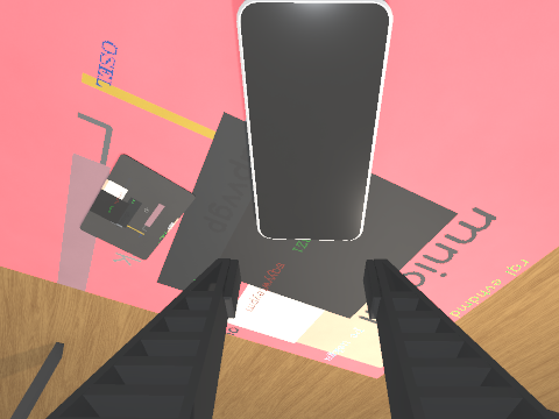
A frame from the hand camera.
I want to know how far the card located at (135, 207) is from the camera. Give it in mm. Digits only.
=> 269
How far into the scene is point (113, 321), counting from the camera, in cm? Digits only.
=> 162.3
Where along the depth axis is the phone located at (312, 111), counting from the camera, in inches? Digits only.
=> 8.0
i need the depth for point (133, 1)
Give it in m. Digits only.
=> 0.185
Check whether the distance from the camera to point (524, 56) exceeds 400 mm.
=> Nope
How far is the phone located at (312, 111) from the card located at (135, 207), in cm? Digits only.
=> 14.7
